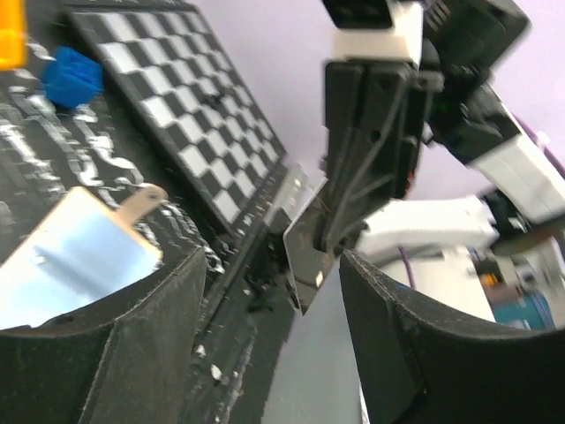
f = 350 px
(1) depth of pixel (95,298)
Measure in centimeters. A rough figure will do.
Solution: 28 centimeters
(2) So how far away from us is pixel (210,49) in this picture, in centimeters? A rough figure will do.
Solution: 59 centimeters
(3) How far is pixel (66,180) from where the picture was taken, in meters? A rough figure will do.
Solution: 0.30 meters
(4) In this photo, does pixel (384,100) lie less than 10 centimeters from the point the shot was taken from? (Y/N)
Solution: N
